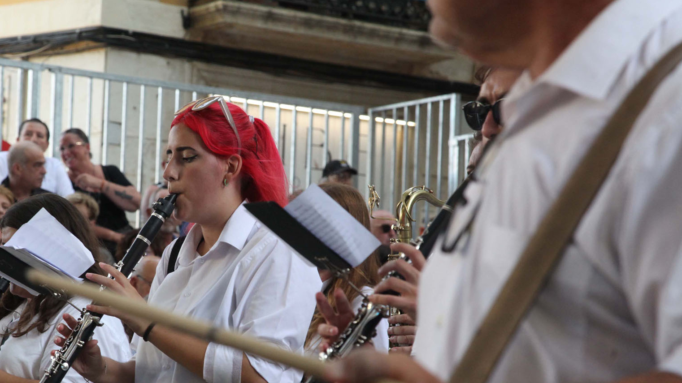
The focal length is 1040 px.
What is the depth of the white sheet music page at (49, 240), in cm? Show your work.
Endpoints: (21, 225), (80, 279)
Physical size ≈ 25.6 cm
Apparent size = √((80 − 21)² + (279 − 225)²) = 80 px
Depth = focal length × physical size ÷ apparent size = 1040 × 25.6 ÷ 80 = 332.8 cm
